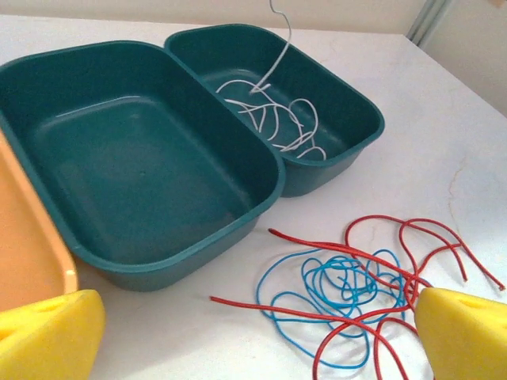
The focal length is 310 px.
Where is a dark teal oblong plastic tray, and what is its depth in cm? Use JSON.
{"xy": [152, 180], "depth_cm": 29.4}
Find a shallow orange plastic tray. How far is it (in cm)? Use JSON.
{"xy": [37, 268], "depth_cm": 22.0}
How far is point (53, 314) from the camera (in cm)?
7.5
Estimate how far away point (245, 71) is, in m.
0.44
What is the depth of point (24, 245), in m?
0.23
